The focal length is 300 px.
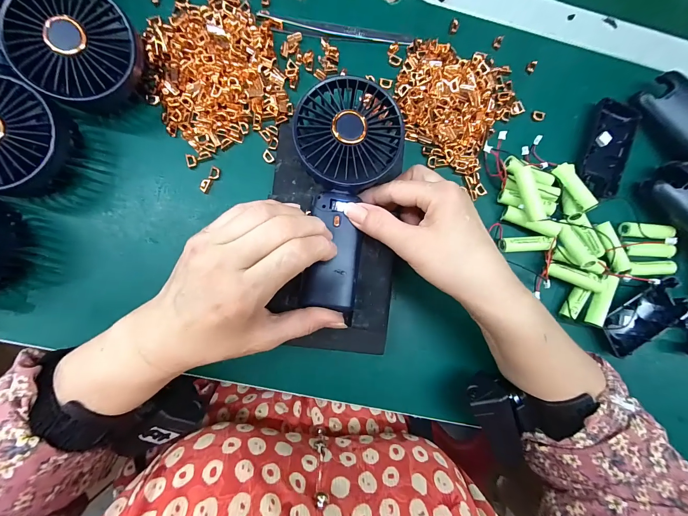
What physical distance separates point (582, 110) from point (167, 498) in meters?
0.495

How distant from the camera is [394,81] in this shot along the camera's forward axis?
0.952ft

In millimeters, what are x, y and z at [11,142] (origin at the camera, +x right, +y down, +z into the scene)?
(-246, -85, 220)

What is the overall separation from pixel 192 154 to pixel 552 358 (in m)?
0.333

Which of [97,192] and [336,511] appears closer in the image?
[336,511]

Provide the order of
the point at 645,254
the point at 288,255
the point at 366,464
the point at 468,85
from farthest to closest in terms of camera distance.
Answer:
the point at 645,254 → the point at 468,85 → the point at 366,464 → the point at 288,255

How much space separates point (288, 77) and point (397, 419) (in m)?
0.361

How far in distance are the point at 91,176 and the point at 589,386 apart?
17.28 inches

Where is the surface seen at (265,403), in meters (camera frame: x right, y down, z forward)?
(-0.077, 0.143, 0.291)

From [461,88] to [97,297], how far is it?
0.392 meters

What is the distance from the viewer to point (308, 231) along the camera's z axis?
19.1cm

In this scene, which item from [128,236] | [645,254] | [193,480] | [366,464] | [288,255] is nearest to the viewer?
[288,255]

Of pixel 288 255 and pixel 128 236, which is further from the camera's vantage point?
pixel 128 236

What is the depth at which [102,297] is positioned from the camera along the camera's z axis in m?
0.269

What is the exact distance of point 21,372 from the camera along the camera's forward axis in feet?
0.591

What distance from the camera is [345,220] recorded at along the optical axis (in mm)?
230

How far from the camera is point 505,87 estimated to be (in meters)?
0.303

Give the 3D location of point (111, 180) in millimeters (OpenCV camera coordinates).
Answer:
(-207, -69, 266)

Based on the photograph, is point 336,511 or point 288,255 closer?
point 288,255

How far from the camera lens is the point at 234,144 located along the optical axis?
0.275 m

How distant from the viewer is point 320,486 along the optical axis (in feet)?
0.683

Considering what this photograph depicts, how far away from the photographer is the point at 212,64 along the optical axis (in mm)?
267

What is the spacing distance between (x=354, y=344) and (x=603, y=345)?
252 mm
